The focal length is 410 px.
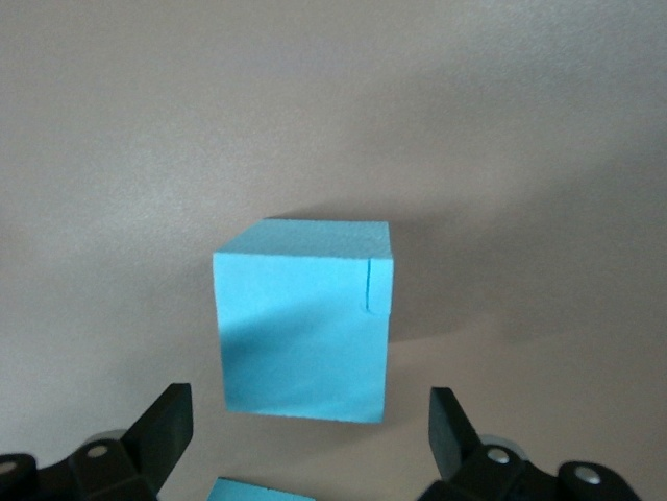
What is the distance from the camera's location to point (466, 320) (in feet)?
0.630

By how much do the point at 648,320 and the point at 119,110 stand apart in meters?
0.260

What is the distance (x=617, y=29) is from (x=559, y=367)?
14.6 cm

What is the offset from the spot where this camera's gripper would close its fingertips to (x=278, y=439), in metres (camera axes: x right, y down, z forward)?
(-0.022, 0.040, 0.057)

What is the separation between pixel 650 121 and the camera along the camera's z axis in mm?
162

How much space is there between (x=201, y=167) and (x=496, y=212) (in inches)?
5.29

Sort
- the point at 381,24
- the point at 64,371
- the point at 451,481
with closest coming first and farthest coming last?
the point at 451,481 < the point at 381,24 < the point at 64,371

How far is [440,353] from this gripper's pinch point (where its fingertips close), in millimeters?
71

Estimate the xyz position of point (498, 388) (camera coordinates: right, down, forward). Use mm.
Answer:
(80, 66, 200)

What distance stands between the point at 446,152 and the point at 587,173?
60mm

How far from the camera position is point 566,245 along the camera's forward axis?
17.8 cm

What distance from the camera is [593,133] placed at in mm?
165

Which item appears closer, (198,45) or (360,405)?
(360,405)

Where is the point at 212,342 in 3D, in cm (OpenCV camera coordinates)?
(-6.5, 4.6, 21.0)

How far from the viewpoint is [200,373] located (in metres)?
0.215

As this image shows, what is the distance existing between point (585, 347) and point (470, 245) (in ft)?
0.245

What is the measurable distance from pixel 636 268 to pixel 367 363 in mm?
133

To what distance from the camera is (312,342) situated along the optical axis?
137mm

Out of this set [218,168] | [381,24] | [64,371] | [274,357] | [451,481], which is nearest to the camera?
[451,481]

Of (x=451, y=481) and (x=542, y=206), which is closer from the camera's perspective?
(x=451, y=481)

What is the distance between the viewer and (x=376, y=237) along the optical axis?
0.511ft

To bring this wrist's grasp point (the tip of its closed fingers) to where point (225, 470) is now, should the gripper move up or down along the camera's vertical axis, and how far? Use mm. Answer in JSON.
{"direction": "down", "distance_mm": 62}

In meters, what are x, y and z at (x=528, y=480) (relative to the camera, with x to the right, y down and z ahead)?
(0.048, 0.057, 0.101)

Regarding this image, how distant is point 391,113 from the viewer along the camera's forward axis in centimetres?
17.1

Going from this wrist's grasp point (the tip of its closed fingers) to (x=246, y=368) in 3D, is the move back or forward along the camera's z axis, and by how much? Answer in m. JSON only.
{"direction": "back", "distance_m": 0.022}

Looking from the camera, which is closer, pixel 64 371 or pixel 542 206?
pixel 542 206

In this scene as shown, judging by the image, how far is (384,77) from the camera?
167 millimetres
